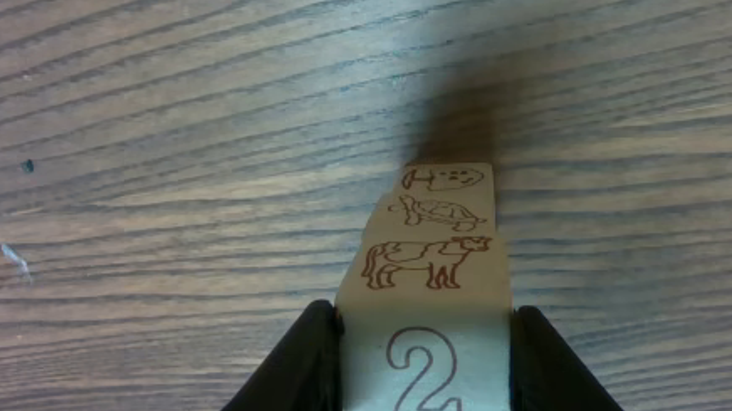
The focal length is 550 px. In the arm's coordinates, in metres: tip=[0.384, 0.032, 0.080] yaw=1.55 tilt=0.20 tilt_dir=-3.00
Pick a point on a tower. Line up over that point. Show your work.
Tower: at (447, 192)
Going straight down, the gripper lands at: (440, 334)
Offset right in the image ~ 0.000 m
Offset up in the image ~ 0.007 m
Image right, in the arm's axes = (cos(yaw), sin(yaw)) = (cos(1.55), sin(1.55)) = (0.021, 1.000)
Image up, in the arm's axes = (-sin(yaw), cos(yaw)) = (-1.000, 0.021)
Move = offset right * image right + offset up * image up = 0.000 * (0.021, 1.000) + 0.007 * (-1.000, 0.021) = (-0.007, 0.000) m
Target = tip + move = (0.384, 0.032) + (-0.007, 0.000) = (0.377, 0.032) m
Distance to move = sqrt((-0.007)**2 + 0.000**2) = 0.007 m
Lined up to begin with (within 0.02 m)? 0.007 < 0.02, so yes
